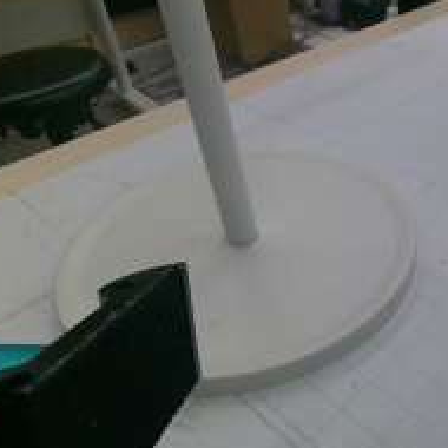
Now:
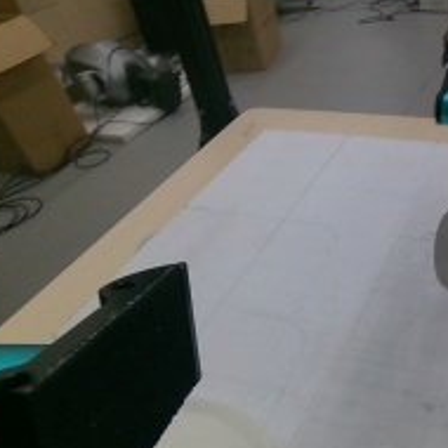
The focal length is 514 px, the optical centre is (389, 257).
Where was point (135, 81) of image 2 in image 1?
[347, 2]
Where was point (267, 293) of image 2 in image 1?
[437, 114]
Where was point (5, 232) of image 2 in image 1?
hidden
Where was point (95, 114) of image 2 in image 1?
[305, 26]
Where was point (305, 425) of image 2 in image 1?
[446, 213]
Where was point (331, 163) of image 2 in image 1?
out of view
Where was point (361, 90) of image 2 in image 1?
out of view
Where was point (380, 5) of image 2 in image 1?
out of view
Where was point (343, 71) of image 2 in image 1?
out of view
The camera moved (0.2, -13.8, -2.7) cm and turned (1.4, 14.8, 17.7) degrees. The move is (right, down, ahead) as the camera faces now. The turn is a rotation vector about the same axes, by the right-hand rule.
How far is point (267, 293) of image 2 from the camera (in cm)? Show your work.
Same point in image 1: (437, 114)
Lens distortion: small
Corrected for the turn = (437, 114) rotated by (-1.4, -14.8, -17.7) degrees = (261, 137)
Shift in y = 137 - 293 = -156 px
Pixels from centre = 137 - 257 = -120 px
Depth = (focal length * move down - pixels from centre * move ahead) / shift = (514 * (-13.8) - (-120) * (-2.7)) / (-156) = (-7093.2 - 324) / (-156) = -7417.2 / (-156) = 47.5 cm
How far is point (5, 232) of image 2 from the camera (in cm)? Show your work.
Same point in image 1: hidden, so can't triangulate
Depth ≈ 169.3 cm
